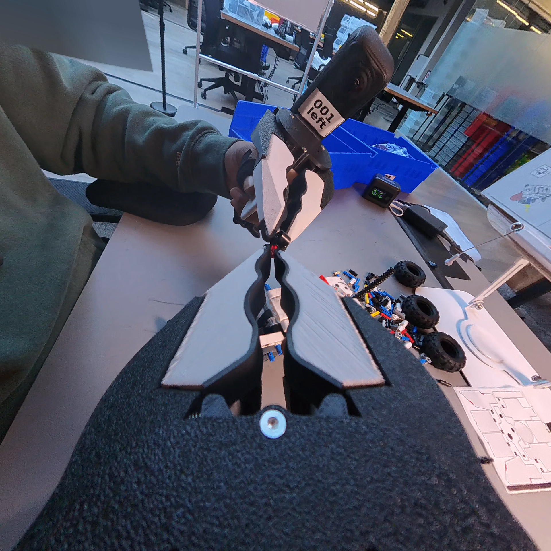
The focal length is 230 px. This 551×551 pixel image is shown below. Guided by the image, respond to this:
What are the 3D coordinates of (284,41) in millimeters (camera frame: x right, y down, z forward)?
(88, -2193, 2169)

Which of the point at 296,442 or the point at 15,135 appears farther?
the point at 15,135

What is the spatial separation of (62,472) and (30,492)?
0.052 feet

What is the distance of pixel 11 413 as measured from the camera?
0.172 m

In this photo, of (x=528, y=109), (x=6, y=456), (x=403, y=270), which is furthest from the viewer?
(x=528, y=109)

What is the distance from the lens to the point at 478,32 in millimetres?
3948

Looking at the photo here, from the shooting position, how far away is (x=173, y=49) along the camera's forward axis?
11.686 feet

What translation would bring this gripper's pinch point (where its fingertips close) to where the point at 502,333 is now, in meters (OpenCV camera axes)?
(0.411, 0.120, 0.266)

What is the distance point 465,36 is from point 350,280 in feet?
21.577

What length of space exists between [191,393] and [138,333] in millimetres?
209

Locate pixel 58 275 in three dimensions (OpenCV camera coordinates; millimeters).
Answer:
(-193, 0, 206)

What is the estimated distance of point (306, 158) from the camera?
216mm

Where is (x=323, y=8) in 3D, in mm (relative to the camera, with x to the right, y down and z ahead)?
(374, -2094, 1811)

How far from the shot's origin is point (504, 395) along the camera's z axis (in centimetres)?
32.4

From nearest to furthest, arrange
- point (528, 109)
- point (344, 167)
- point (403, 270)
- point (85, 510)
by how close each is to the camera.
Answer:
point (85, 510), point (403, 270), point (344, 167), point (528, 109)

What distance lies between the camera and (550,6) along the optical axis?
3.276m

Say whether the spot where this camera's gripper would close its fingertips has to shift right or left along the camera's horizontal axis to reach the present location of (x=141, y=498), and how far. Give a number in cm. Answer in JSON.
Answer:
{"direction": "left", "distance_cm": 2.4}

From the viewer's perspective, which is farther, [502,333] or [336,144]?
[336,144]

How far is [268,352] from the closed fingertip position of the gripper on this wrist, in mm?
114

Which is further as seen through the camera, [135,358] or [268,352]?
[268,352]

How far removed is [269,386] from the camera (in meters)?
0.240

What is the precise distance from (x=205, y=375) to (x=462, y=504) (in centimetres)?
6.0

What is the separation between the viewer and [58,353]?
20.2 centimetres

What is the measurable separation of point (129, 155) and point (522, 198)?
1.765 ft

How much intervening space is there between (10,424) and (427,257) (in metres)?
0.660

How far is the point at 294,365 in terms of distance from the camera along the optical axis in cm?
7.1

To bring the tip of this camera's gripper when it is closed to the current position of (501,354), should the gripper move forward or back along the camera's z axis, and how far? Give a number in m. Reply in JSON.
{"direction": "forward", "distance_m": 0.215}
